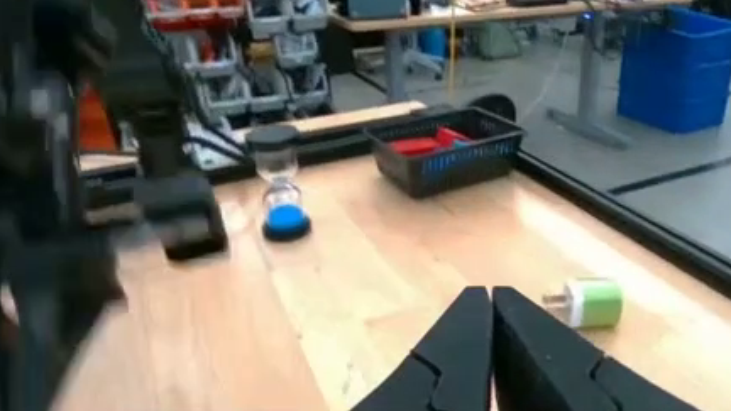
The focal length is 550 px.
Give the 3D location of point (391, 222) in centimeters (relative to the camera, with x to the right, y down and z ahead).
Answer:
(2.7, 1.7, 53.3)

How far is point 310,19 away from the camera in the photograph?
2080 mm

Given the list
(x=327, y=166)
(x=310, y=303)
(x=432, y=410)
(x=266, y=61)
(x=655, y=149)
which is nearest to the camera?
(x=432, y=410)

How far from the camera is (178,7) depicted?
2.049m

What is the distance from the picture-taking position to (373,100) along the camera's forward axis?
3413 mm

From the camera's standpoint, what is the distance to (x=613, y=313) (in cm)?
35.8

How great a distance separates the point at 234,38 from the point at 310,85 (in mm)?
327

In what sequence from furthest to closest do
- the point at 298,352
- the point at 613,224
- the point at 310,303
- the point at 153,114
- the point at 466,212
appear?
the point at 153,114, the point at 466,212, the point at 613,224, the point at 310,303, the point at 298,352

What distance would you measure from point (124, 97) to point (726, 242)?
208.7cm

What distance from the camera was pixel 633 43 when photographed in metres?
2.923

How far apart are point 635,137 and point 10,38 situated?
311.2cm

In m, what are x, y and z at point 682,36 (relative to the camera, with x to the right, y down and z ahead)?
(1.616, -0.866, 2.626)

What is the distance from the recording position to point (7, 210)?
0.256 meters

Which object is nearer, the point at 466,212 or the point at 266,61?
the point at 466,212

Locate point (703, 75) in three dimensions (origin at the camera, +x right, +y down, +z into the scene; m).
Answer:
(1.794, -0.696, 2.725)

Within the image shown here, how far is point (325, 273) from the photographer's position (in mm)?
464

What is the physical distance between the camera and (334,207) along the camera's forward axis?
573mm

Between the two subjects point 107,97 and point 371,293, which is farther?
point 107,97

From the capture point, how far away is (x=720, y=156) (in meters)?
2.578

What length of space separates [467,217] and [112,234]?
34.0 centimetres

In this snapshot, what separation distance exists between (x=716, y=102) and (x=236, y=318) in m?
3.257
